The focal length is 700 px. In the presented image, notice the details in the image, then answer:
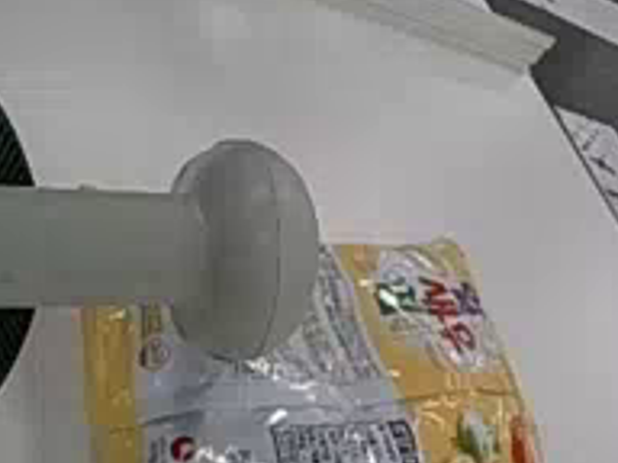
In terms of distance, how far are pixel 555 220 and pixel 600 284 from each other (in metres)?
0.07

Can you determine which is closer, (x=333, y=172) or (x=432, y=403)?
(x=432, y=403)

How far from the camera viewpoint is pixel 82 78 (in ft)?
1.34

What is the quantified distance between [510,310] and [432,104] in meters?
0.21

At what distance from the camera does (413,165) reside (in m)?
0.55

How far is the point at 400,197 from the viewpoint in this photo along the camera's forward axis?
1.697ft

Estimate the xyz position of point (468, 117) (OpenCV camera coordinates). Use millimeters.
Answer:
(144, -104, 655)

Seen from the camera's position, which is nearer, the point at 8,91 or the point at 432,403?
the point at 432,403

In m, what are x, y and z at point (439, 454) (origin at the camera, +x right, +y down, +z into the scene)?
(0.054, 0.094, 0.298)

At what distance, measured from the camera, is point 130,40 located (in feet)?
1.50

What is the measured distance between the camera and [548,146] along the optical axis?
0.71 m

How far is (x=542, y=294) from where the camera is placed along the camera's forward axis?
542mm

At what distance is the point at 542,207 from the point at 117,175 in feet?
1.29

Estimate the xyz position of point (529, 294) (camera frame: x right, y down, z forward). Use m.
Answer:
(0.162, 0.047, 0.532)

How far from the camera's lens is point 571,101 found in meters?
3.06

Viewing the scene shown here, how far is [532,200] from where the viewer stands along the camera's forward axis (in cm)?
62.4

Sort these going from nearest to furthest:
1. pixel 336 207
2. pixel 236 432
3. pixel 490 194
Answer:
pixel 236 432 → pixel 336 207 → pixel 490 194

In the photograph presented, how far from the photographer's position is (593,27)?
3904mm

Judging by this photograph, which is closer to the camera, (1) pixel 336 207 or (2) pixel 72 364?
(2) pixel 72 364

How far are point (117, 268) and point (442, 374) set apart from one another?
0.589 ft

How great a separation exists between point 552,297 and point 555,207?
12.0 cm

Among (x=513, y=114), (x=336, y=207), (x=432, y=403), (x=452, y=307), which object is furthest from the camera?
(x=513, y=114)
